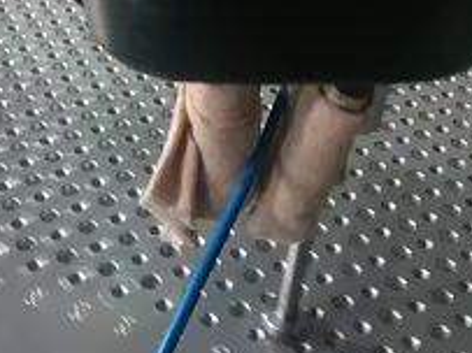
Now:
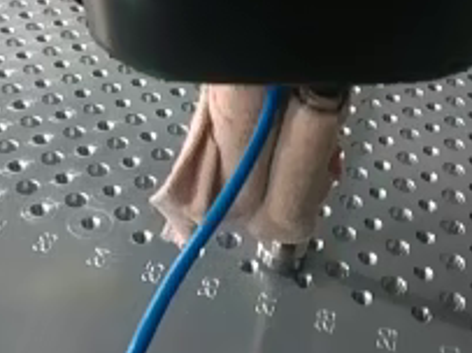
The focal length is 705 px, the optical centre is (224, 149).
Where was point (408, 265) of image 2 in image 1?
[397, 335]
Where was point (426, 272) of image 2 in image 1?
[413, 342]
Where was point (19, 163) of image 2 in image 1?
[60, 232]
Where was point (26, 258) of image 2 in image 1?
[62, 326]
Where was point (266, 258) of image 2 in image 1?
[270, 328]
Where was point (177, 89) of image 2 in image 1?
hidden
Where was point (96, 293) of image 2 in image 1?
out of view
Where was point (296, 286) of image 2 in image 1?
out of view
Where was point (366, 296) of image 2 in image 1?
out of view
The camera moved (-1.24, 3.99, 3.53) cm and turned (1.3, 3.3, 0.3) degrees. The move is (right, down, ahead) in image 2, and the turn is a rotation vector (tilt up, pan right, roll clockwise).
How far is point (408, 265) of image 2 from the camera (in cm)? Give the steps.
Match in image 1: (397, 335)
Lens distortion: small
With the camera's turn undone = (397, 335) rotated by (-1.3, -3.3, -0.3) degrees = (356, 349)
Parallax in y = 349 - 265 = 84 px
Pixels from centre = 349 - 149 = 200 px
Depth = (focal length * move down - pixels from centre * move ahead) / parallax = (705 * 3.99 - 200 * 3.53) / 84 = (2812.95 - 706) / 84 = 2106.95 / 84 = 25.1 cm
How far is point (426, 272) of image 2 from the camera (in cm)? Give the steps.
Match in image 1: (413, 342)
Lens distortion: small
With the camera's turn undone = (413, 342) rotated by (-1.3, -3.3, -0.3) degrees = (372, 356)
Parallax in y = 356 - 272 = 84 px
Pixels from centre = 356 - 149 = 207 px
Depth = (focal length * move down - pixels from centre * move ahead) / parallax = (705 * 3.99 - 207 * 3.53) / 84 = (2812.95 - 730.71) / 84 = 2082.24 / 84 = 24.8 cm
